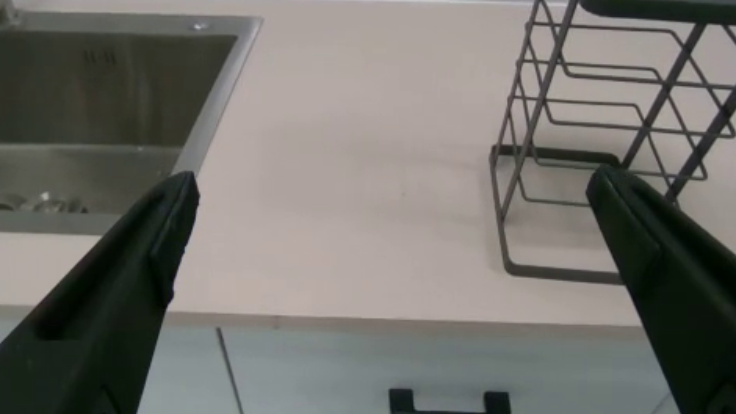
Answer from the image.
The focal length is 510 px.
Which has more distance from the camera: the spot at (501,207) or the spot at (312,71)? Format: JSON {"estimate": "spot at (312,71)"}
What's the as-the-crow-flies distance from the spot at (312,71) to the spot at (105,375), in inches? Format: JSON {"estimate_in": 21.7}
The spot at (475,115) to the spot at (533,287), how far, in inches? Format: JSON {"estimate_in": 9.0}
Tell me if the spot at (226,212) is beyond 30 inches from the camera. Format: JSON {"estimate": false}
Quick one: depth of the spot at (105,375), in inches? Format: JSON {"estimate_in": 3.1}
